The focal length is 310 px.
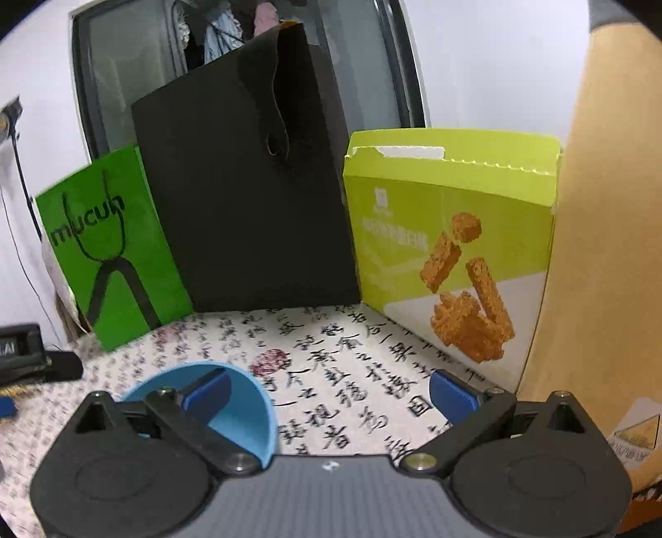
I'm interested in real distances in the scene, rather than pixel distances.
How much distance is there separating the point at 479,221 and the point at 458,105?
2552 mm

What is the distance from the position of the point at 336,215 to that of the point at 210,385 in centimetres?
24.9

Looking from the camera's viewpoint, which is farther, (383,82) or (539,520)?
(383,82)

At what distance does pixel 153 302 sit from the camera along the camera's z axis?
1.346 feet

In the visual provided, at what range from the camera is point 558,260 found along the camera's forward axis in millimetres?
120

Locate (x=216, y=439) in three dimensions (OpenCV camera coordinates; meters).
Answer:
(-0.027, 0.033, 0.063)

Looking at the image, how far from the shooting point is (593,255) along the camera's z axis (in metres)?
0.088

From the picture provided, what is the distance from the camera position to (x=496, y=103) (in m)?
1.738

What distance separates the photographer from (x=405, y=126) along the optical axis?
2155 mm

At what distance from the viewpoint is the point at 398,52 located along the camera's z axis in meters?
1.794

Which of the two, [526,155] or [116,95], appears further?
[116,95]

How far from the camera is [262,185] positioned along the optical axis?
0.317 meters

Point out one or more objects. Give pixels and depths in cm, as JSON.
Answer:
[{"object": "snack box", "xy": [451, 248], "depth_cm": 21.8}]

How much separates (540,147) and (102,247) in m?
0.492

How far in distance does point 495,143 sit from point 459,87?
252.0 centimetres

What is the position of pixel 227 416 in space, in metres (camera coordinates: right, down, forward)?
(-0.084, 0.094, 0.225)

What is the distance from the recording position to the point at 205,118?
0.932ft

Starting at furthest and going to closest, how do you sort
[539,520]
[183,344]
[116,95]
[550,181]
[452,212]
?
[116,95], [183,344], [452,212], [550,181], [539,520]
